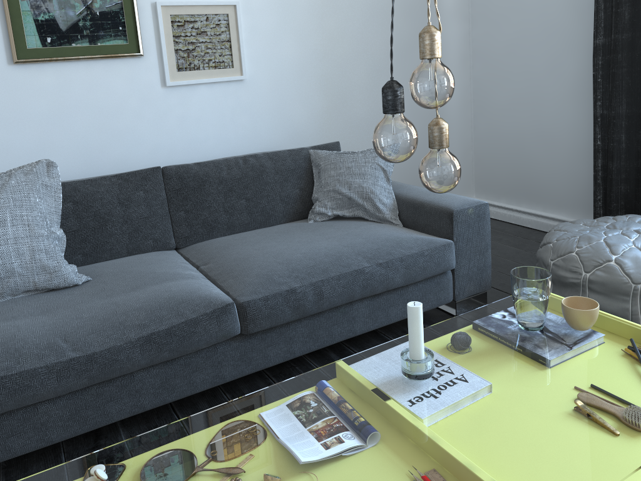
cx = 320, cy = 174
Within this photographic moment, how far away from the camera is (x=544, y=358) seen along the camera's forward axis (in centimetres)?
1034

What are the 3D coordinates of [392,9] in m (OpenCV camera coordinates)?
(0.11, -0.26, 0.87)

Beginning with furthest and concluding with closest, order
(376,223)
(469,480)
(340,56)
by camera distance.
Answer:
(469,480) > (340,56) > (376,223)

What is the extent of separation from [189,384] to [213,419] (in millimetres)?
10822

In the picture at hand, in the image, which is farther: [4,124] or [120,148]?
[120,148]

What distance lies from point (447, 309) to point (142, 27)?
195cm

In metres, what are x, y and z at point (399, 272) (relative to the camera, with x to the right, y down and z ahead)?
(0.30, 0.38, 2.12)

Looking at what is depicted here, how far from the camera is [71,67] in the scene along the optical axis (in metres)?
2.54

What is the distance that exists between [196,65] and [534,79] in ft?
6.59

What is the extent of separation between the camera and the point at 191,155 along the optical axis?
288 cm

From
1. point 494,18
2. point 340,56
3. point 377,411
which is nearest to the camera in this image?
point 340,56

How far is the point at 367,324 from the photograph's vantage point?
212cm

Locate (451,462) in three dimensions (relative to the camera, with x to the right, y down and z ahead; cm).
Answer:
(236, 520, 996)

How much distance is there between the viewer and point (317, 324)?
78.9 inches

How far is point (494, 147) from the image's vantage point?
3711 mm

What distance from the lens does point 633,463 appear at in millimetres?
8771

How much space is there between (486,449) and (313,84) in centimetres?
918

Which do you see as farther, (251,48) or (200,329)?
(251,48)

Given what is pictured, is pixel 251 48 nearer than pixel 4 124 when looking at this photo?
No

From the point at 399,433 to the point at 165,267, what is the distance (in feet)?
32.2

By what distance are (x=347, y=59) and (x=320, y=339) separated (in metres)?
1.81

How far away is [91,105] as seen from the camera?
2604 mm

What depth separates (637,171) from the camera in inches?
108
